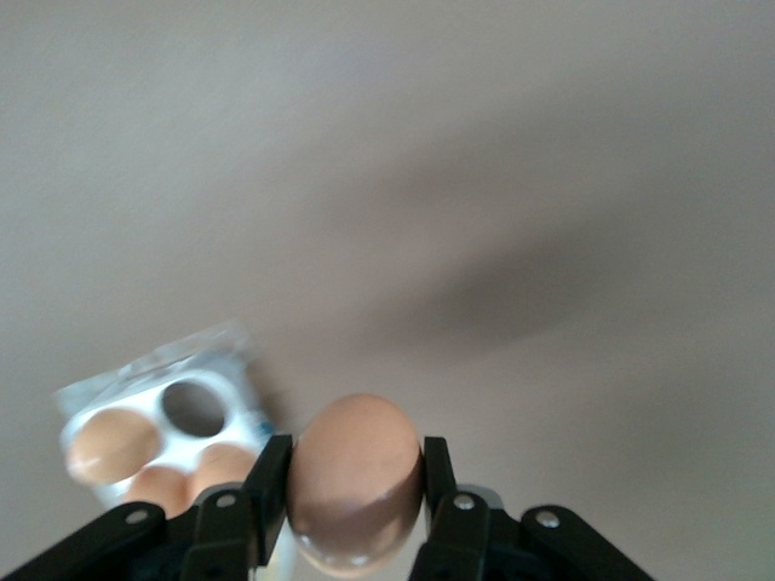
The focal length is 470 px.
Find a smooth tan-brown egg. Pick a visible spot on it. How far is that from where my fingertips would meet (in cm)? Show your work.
Where the fingertips would meet: at (359, 462), depth ~ 16.4 cm
Smooth tan-brown egg: at (119, 441), depth ~ 25.5 cm
Ahead = object depth - fingertip depth = 25.5 - 16.4 = 9.1 cm
Right of the fingertips ~ -13.8 cm
Down from the fingertips ~ 2.2 cm
Distance = sqrt(ahead**2 + right**2 + down**2) = sqrt(9.1**2 + (-13.8)**2 + 2.2**2) = 16.7 cm
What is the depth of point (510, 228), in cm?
27.5
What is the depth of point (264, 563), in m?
0.123
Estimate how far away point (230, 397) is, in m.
0.270
